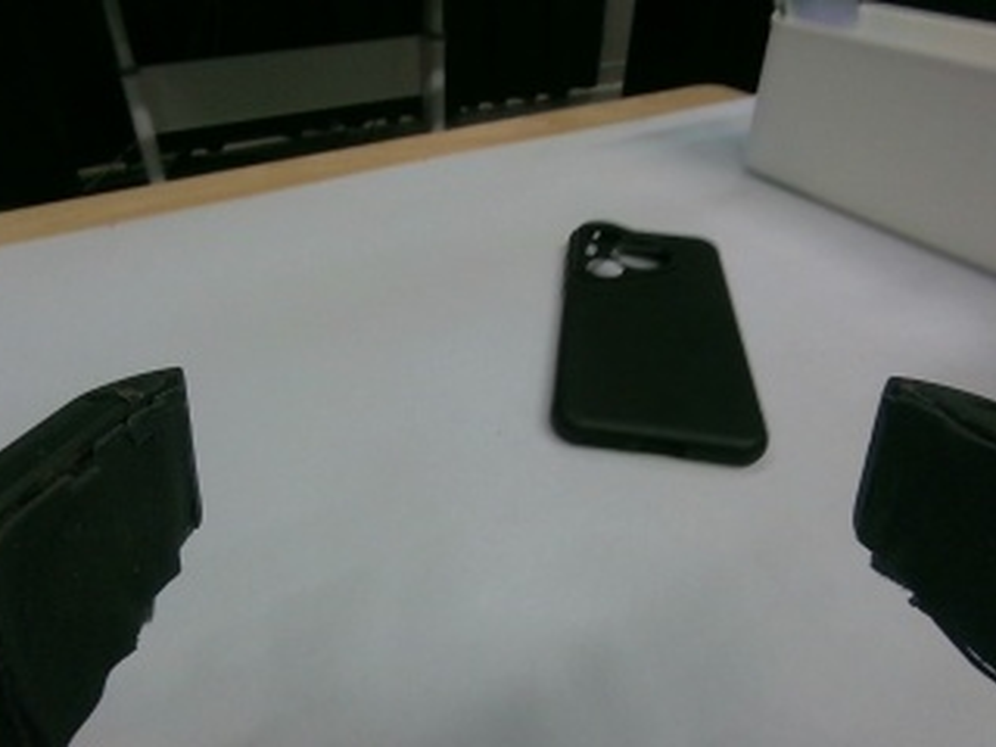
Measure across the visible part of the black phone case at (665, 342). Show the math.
Actual size ≈ 7.6 cm
Edge pixels: (561, 332), (746, 351)
Size in the image = sqrt((746 - 561)^2 + (351 - 332)^2) = 186 px
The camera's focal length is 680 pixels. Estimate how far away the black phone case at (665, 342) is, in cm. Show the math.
Distance from the camera = focal length * actual size / size in the image = 680 * 7.6 / 186 = 27.8 cm
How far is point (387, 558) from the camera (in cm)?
20.6
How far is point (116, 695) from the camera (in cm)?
17.0
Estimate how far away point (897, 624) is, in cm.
19.1
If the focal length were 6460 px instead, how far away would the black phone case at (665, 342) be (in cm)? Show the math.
Distance from the camera = focal length * actual size / size in the image = 6460 * 7.6 / 186 = 264.0 cm
